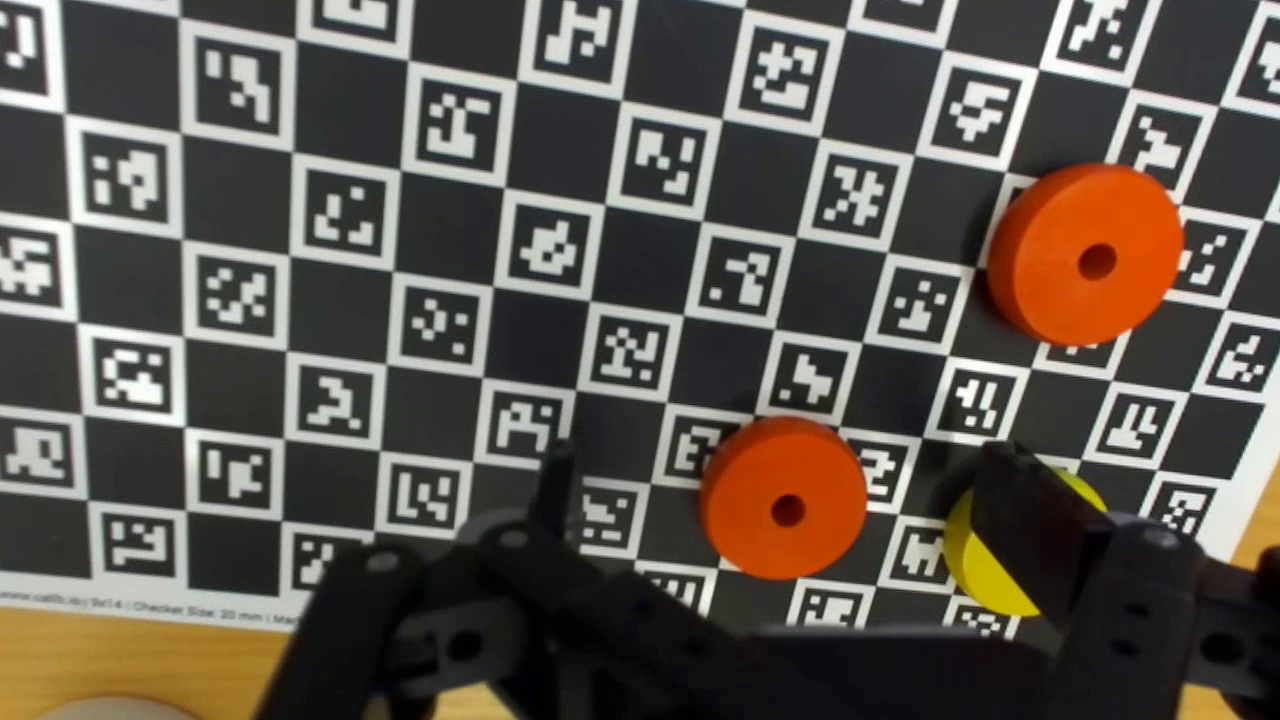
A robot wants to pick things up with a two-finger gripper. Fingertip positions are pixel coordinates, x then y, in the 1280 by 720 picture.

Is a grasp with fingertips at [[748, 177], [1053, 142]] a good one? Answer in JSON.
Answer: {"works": false, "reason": "slips"}

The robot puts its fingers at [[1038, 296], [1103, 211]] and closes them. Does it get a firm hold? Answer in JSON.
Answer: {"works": false, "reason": "too_narrow"}

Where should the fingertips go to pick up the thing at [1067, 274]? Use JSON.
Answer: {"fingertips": [[1014, 382], [1132, 108]]}

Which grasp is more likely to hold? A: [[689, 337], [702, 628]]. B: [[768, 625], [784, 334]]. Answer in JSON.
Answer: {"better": "B", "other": "slips"}

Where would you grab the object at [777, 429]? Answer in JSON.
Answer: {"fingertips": [[662, 545], [897, 430]]}

